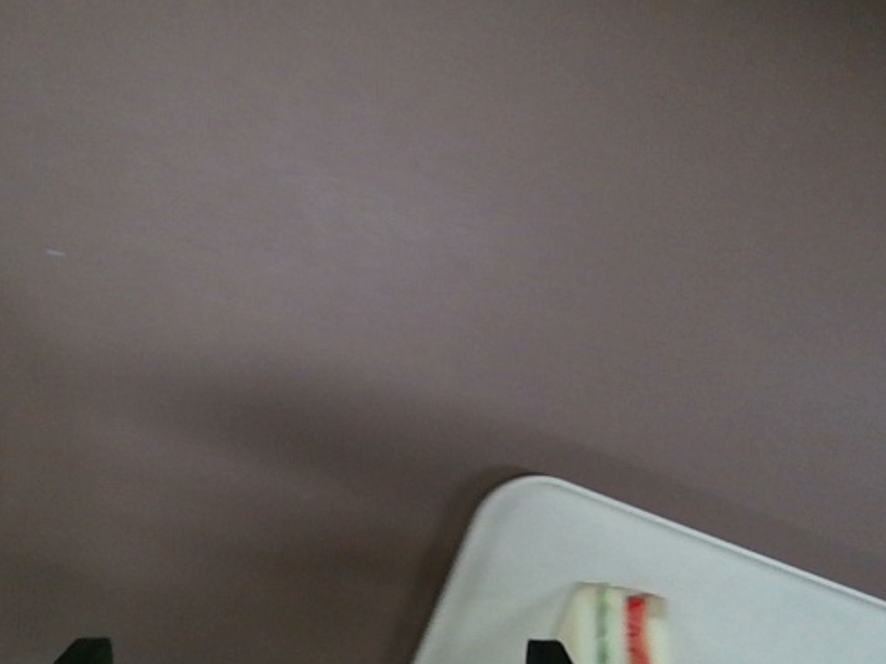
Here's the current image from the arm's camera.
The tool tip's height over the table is 8.0 in.
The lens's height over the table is 14.0 in.
